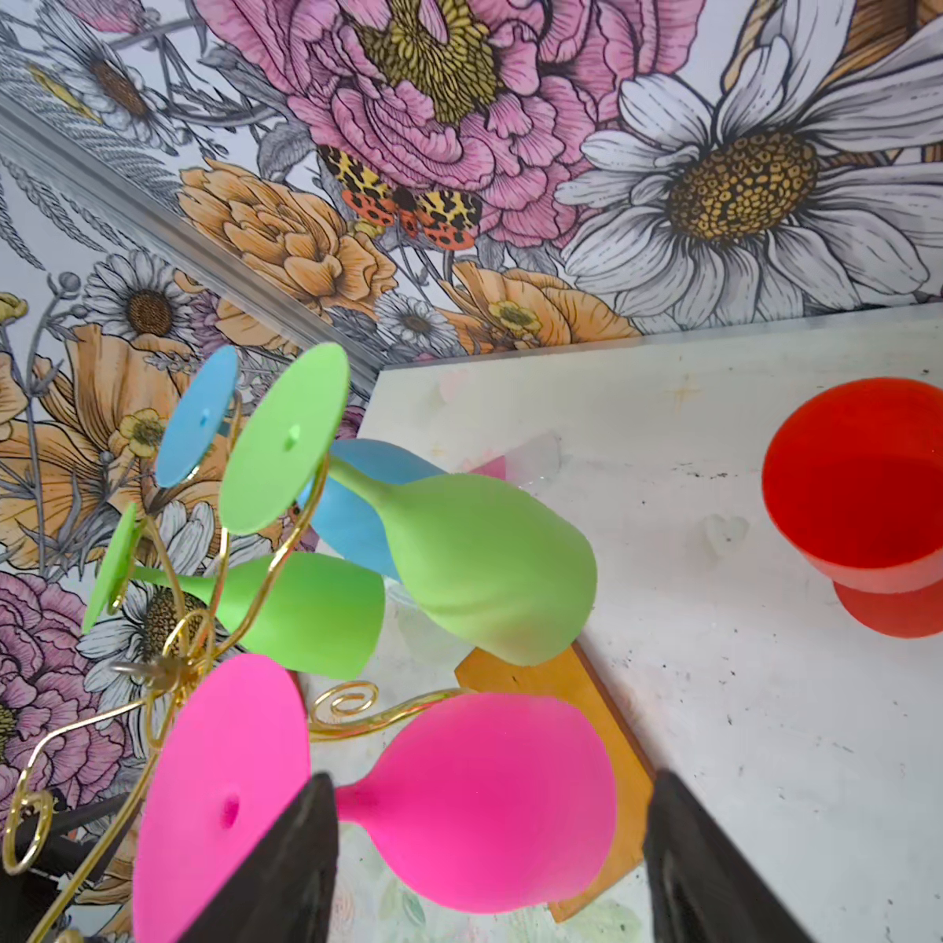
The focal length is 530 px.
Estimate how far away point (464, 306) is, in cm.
62.7
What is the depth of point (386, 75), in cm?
38.3
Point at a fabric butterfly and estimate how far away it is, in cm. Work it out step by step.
Position in the image: (439, 214)
Opposite edges: (338, 181), (476, 228)
Size in pixels = √((476 − 338)² + (228 − 181)²) = 146 px
Actual size ≈ 13.8 cm
Distance from the camera = focal length × actual size ÷ size in pixels = 530 × 13.8 ÷ 146 = 50.1 cm
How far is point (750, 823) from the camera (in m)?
0.35
